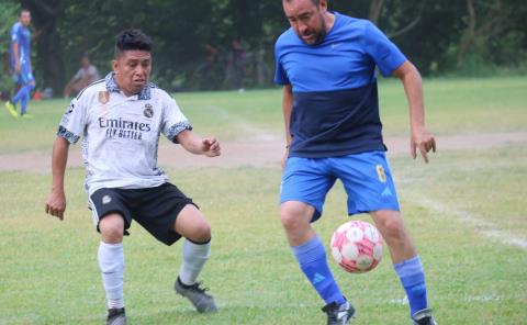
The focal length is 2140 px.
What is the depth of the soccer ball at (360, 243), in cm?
1077.2
